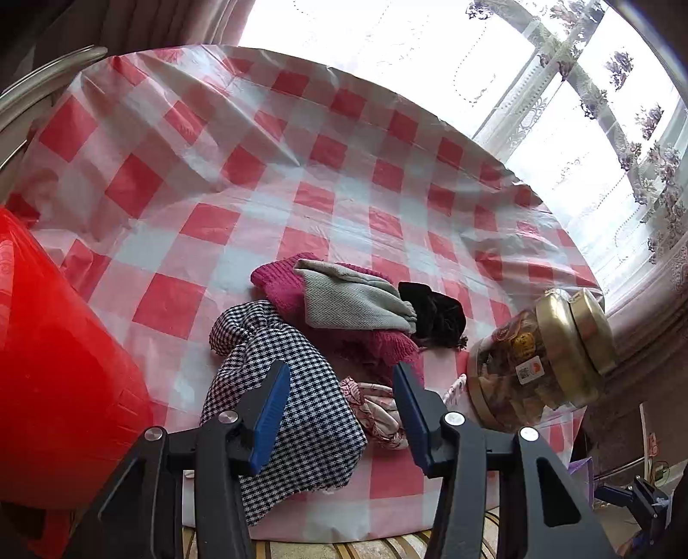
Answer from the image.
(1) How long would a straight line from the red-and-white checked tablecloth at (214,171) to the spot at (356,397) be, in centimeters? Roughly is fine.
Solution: 30
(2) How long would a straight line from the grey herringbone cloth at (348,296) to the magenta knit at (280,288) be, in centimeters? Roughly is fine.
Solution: 6
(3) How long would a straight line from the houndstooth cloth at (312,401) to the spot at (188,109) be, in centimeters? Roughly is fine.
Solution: 35
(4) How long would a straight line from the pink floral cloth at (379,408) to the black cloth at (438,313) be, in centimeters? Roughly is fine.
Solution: 14
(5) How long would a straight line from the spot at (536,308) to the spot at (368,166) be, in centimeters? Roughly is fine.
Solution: 35
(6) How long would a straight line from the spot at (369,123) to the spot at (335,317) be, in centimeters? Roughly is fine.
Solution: 39
